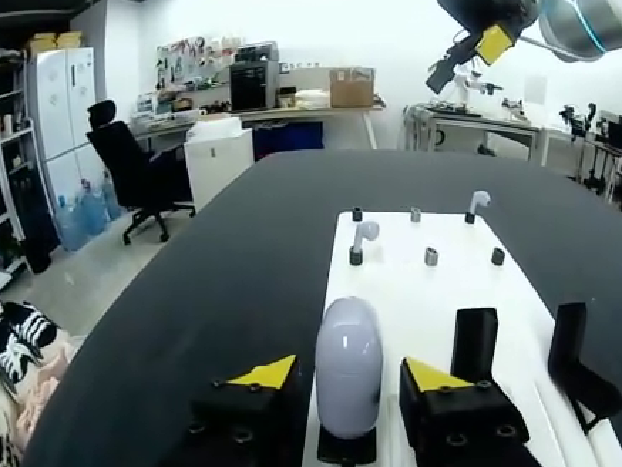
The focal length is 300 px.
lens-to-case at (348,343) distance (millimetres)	89
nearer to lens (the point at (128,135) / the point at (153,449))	point at (153,449)
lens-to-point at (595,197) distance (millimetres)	379
